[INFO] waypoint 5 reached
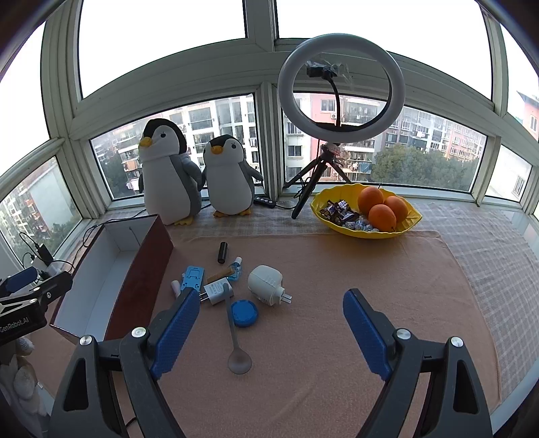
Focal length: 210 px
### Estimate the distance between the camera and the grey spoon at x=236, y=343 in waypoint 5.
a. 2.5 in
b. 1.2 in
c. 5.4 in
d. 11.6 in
d.

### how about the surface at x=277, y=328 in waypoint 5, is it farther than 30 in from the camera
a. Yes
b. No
b.

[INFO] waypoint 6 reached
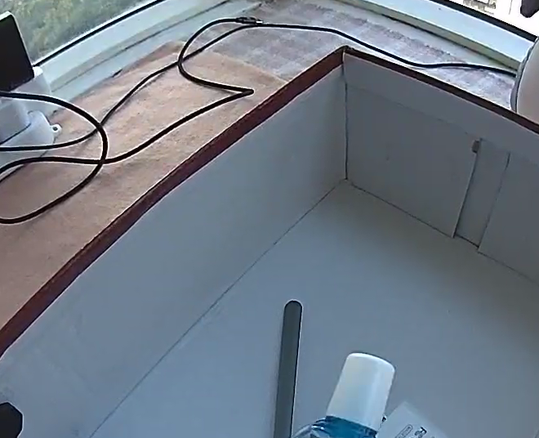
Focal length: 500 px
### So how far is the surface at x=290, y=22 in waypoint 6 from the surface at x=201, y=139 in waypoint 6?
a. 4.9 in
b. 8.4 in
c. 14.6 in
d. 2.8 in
b.

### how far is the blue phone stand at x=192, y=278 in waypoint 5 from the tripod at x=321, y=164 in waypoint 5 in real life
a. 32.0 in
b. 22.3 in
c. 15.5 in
c.

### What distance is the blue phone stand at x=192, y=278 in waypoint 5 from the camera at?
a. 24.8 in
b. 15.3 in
b.

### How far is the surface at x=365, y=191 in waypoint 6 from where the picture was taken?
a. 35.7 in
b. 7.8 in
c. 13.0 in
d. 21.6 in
c.

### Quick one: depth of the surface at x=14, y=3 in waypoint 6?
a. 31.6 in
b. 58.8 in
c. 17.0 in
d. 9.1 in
c.

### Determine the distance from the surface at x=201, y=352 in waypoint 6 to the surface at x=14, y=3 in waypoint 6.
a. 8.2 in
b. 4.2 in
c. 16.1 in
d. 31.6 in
c.

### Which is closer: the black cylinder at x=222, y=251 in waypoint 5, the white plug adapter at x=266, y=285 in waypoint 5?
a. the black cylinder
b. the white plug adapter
b.

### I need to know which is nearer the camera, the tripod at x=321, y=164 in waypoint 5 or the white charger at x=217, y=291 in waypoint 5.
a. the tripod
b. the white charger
b.

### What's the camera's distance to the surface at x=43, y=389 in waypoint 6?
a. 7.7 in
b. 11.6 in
a.

